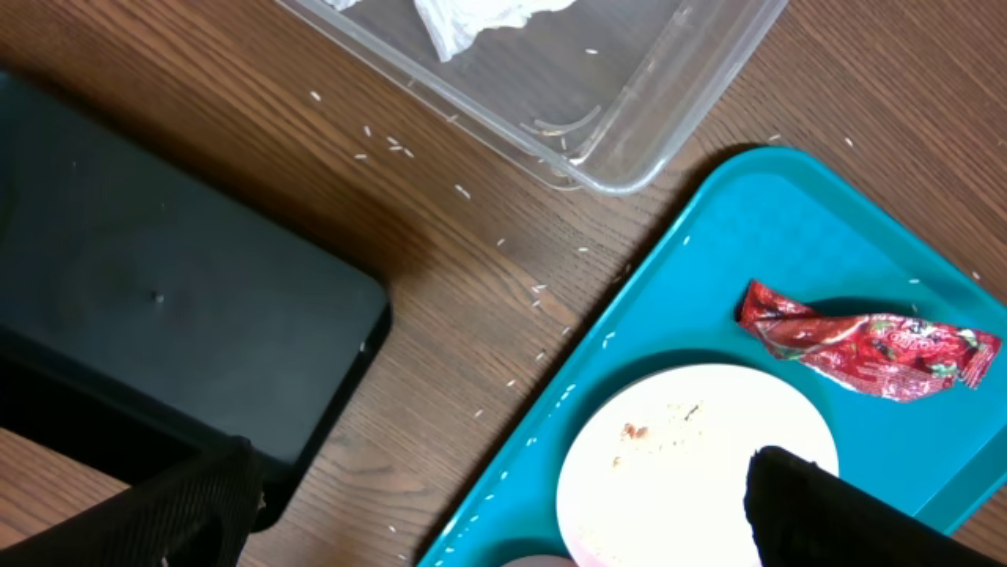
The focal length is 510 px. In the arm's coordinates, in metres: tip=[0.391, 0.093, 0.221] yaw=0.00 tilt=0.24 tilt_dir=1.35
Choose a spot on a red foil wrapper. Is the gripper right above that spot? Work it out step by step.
Red foil wrapper: at (897, 356)
Spot straight below the gripper: (484, 257)
Error right in the picture: about 0.246 m
Error up in the picture: about -0.052 m
Picture right, in the arm's axes = (cos(yaw), sin(yaw)) = (cos(0.00), sin(0.00)) = (1.000, 0.000)
Picture up, in the arm's axes = (-sin(yaw), cos(yaw)) = (0.000, 1.000)
Move = error right * picture right + error up * picture up = 0.246 * (1.000, 0.000) + (-0.052) * (0.000, 1.000) = (0.246, -0.052) m
Goal = tip + move = (0.391, 0.093) + (0.246, -0.052) = (0.637, 0.041) m
Length of the move = sqrt(0.246^2 + (-0.052)^2) = 0.251 m
Lined up (within 0.02 m)? 0.251 >= 0.02, so no
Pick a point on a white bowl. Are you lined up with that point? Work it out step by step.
White bowl: at (666, 446)
Spot straight below the gripper: (484, 257)
Error right in the picture: about 0.121 m
Error up in the picture: about -0.124 m
Picture right, in the arm's axes = (cos(yaw), sin(yaw)) = (cos(0.00), sin(0.00)) = (1.000, 0.000)
Picture up, in the arm's axes = (-sin(yaw), cos(yaw)) = (0.000, 1.000)
Move = error right * picture right + error up * picture up = 0.121 * (1.000, 0.000) + (-0.124) * (0.000, 1.000) = (0.121, -0.124) m
Goal = tip + move = (0.391, 0.093) + (0.121, -0.124) = (0.512, -0.031) m
Length of the move = sqrt(0.121^2 + (-0.124)^2) = 0.173 m
Lined up (within 0.02 m)? 0.173 >= 0.02, so no
